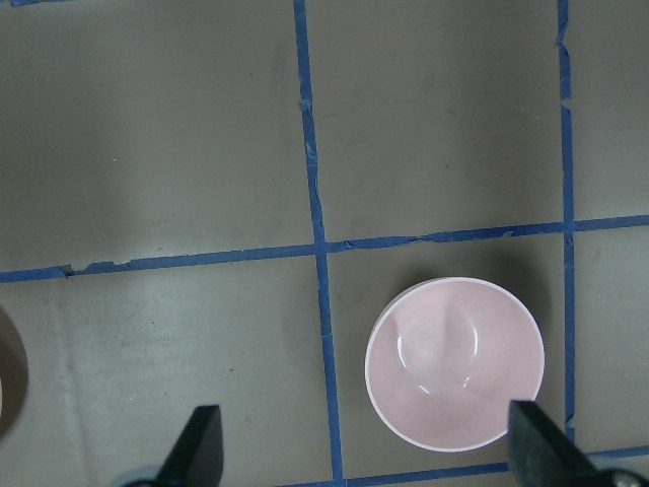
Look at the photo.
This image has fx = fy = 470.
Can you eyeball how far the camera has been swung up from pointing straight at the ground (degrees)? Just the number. 8
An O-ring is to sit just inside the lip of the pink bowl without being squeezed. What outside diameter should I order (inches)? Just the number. 5.6
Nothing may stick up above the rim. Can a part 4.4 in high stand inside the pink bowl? No
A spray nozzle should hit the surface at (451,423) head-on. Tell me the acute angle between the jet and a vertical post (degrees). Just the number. 71
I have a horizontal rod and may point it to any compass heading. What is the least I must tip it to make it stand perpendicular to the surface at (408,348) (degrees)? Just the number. 85
